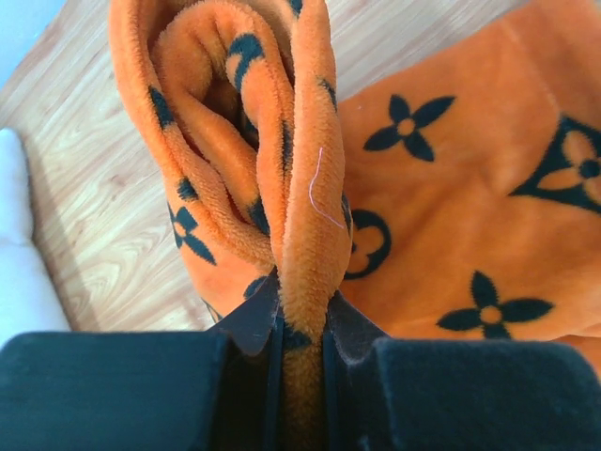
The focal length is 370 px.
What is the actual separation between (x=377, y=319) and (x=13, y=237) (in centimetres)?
44.6

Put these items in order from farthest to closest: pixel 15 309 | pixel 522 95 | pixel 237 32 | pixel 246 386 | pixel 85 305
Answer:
pixel 85 305 → pixel 15 309 → pixel 522 95 → pixel 237 32 → pixel 246 386

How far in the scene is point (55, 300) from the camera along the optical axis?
1.477ft

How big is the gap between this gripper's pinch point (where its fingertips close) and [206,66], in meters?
0.095

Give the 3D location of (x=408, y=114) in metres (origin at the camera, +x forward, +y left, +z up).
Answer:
(0.230, -0.065, 0.072)

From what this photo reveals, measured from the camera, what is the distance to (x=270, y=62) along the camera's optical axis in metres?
0.133

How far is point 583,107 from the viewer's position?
0.192 meters

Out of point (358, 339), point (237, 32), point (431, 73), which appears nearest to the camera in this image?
point (358, 339)

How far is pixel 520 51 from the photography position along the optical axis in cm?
20.2

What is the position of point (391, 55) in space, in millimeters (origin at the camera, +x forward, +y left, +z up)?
(275, -64, 130)

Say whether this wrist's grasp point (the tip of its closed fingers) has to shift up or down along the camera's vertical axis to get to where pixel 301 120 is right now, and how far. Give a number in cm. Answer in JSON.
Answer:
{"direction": "up", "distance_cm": 5.2}

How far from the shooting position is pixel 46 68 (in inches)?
18.37

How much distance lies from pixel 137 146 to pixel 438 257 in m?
0.335

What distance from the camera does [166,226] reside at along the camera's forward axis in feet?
1.262

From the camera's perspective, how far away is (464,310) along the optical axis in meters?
0.222

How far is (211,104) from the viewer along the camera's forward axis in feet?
0.531

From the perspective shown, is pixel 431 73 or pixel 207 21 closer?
pixel 207 21

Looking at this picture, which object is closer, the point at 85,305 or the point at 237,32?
the point at 237,32

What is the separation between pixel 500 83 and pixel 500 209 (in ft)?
0.238

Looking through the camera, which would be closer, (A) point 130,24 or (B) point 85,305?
(A) point 130,24

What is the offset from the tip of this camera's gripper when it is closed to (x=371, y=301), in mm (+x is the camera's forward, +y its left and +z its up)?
(101, -45, -31)

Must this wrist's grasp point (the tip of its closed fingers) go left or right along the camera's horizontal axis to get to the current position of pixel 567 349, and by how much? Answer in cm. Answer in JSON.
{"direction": "right", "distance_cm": 2.6}

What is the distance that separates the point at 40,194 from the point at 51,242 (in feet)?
0.222

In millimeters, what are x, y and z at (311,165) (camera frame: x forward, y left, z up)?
(111, -1, 19)

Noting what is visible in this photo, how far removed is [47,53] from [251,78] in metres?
0.483

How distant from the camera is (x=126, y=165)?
16.09 inches

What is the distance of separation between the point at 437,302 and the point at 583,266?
80 mm
